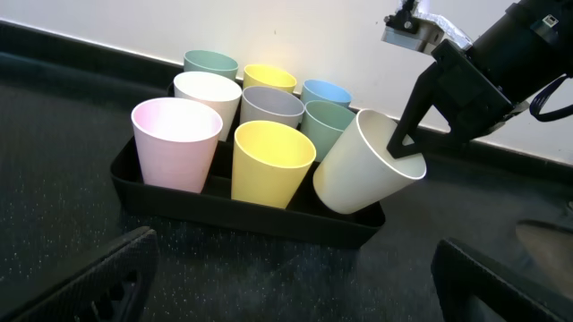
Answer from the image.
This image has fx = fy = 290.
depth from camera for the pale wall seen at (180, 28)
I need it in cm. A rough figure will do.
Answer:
Depth: 53cm.
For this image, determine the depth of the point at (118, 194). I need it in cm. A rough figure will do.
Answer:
Estimated at 28cm.
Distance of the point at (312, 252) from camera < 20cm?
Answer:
no
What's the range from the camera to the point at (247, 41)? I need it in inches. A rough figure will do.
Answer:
It's 21in away.
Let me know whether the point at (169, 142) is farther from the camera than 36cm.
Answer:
no
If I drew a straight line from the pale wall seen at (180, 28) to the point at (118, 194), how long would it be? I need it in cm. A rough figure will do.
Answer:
approx 38cm
